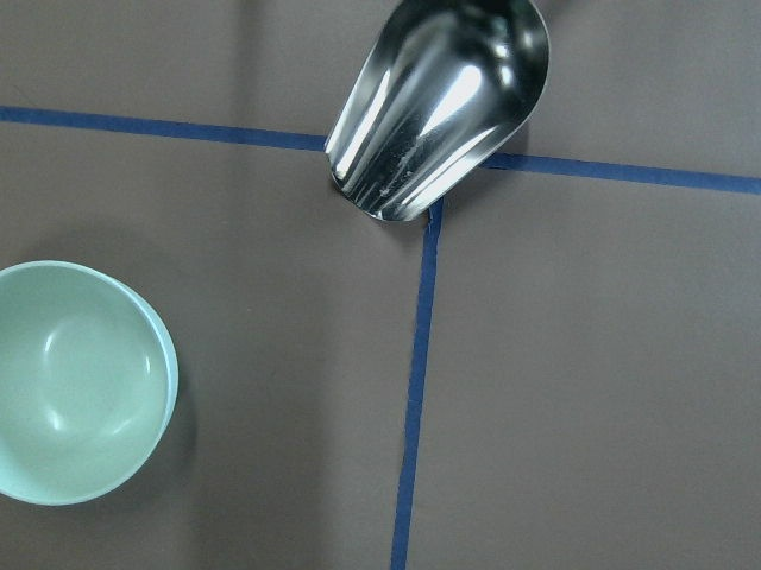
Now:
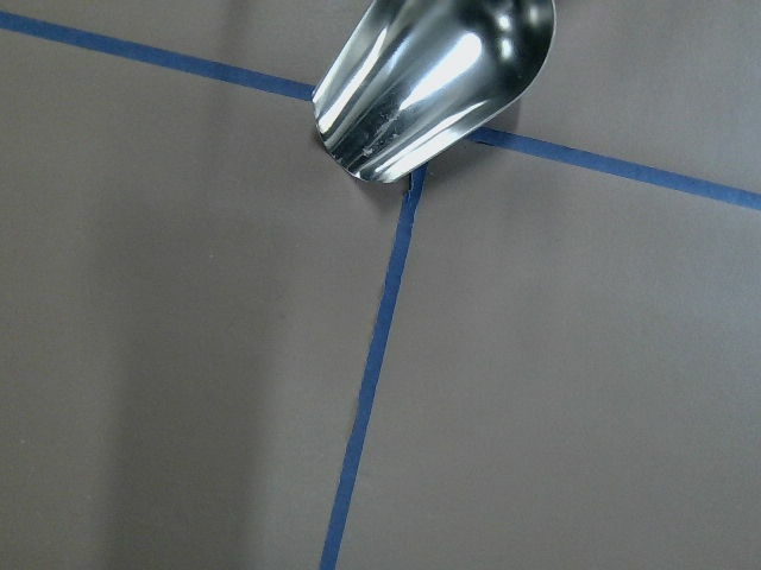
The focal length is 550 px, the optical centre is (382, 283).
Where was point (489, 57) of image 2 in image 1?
[490, 85]
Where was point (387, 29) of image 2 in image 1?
[389, 72]
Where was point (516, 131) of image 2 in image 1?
[528, 151]
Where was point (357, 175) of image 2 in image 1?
[378, 216]
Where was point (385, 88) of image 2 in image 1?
[394, 128]
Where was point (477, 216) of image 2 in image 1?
[499, 240]
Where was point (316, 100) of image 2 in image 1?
[330, 149]
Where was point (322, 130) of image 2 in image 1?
[340, 176]
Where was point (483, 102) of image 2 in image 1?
[491, 129]
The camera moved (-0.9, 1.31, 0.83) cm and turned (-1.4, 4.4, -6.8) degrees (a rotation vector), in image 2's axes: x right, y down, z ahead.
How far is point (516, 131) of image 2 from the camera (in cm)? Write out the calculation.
In image 1: (528, 151)
Lens distortion: small
Corrected for the turn = (528, 151) rotated by (1.4, -4.4, 6.8) degrees = (499, 155)
Shift in y = 155 - 131 = 24 px
Pixels from centre = 155 - 283 = -128 px
Depth = (focal length * move down - pixels from centre * move ahead) / shift = (550 * 1.31 - (-128) * 0.83) / 24 = (720.5 - (-106.24)) / 24 = 826.74 / 24 = 34.4 cm
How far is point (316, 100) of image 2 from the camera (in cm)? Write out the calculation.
In image 1: (330, 149)
Lens distortion: small
Corrected for the turn = (330, 149) rotated by (1.4, -4.4, 6.8) degrees = (304, 126)
Shift in y = 126 - 100 = 26 px
Pixels from centre = 126 - 283 = -157 px
Depth = (focal length * move down - pixels from centre * move ahead) / shift = (550 * 1.31 - (-157) * 0.83) / 26 = (720.5 - (-130.31)) / 26 = 850.81 / 26 = 32.7 cm
